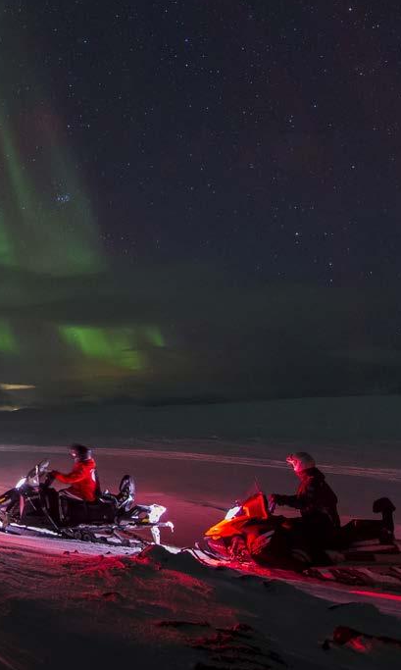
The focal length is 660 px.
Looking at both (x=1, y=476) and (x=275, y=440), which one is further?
(x=275, y=440)

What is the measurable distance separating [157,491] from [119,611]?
9520 mm

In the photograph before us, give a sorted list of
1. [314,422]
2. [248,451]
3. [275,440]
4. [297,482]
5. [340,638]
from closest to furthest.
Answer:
[340,638] < [297,482] < [248,451] < [275,440] < [314,422]

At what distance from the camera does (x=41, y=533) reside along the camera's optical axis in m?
8.36

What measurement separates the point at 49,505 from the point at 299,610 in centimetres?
480

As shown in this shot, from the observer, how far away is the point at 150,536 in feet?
30.5

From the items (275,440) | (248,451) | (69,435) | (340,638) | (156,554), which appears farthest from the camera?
(69,435)

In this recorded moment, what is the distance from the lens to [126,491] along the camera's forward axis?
864cm

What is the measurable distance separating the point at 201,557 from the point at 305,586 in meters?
1.46

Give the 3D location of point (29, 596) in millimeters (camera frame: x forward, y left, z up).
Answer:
(4328, 1109, -1705)

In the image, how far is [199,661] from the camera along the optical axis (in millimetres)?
3324

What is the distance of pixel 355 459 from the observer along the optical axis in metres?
19.5

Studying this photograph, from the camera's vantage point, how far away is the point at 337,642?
3793 millimetres

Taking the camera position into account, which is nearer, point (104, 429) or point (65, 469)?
point (65, 469)

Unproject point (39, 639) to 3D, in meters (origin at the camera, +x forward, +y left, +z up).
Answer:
(3.60, 0.87, -1.64)

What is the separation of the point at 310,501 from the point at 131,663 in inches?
137

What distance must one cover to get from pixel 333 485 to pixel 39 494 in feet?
25.8

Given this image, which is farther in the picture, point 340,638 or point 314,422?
point 314,422

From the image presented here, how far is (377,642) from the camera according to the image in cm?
376

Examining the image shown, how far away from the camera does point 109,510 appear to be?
27.8ft

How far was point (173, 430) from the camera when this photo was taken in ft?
118

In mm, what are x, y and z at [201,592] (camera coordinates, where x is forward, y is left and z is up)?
(4639, -7, -1799)

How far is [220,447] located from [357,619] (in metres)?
19.8
